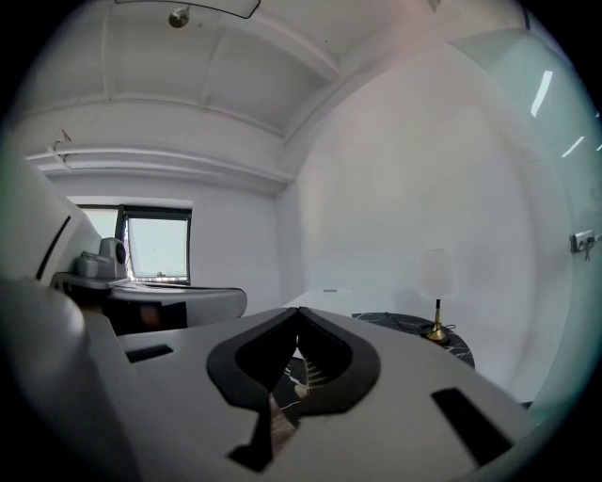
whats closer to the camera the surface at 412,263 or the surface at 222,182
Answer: Between the surface at 412,263 and the surface at 222,182, the lens is nearest to the surface at 412,263.
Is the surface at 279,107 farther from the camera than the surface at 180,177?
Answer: Yes
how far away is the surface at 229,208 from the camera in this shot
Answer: Along the camera's viewing axis, the surface at 229,208 is 1.51 m out.
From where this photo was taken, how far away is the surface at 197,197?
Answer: In camera coordinates, the surface at 197,197 has a depth of 1.30 m.
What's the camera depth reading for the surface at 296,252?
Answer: From where the picture was taken, the surface at 296,252 is about 1.49 m away.
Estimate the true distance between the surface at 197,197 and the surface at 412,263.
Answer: Measured in 3D, the distance from the surface at 197,197 to the surface at 412,263 is 1.94 m.
